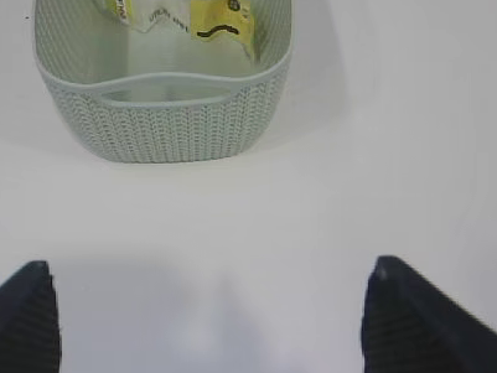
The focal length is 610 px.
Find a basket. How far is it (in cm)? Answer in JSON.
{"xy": [162, 123], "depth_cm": 35.5}
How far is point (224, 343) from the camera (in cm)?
33.6
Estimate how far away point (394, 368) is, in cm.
10.3
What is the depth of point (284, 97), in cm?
44.1
